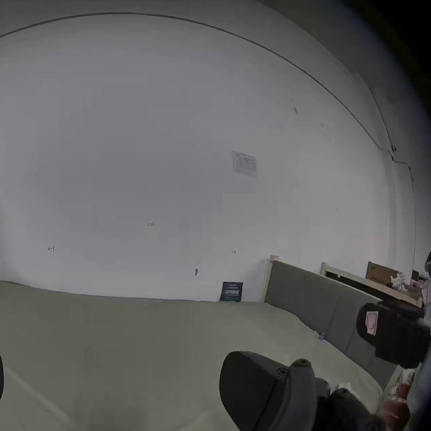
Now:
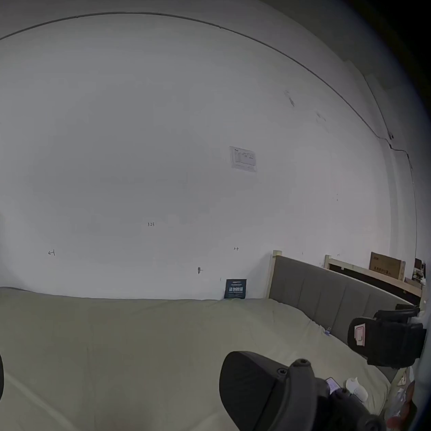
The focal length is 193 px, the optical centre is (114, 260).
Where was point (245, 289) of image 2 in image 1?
[241, 292]
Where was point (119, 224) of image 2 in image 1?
[119, 223]
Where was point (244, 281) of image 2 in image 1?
[240, 284]
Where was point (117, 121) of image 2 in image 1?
[122, 122]
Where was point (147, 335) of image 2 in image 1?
[143, 333]
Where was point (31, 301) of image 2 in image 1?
[29, 296]
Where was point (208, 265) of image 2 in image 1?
[205, 267]
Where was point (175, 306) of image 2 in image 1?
[172, 306]
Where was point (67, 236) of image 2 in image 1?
[67, 233]
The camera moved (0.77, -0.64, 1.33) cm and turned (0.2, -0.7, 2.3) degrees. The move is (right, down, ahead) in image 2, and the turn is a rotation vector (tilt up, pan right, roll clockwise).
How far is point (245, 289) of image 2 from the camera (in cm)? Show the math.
In image 1: (241, 292)
Lens distortion: too large to triangulate
Depth by eye ≈ 118.1 cm
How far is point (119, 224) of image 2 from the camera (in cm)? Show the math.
In image 1: (119, 223)
Lens distortion: small
With the camera's turn undone = (119, 223) rotated by (-0.2, 0.7, -2.3) degrees = (120, 223)
Parallax in x = 120 − 119 = 1 px, too small to triangulate
Depth by eye ≈ 117.5 cm
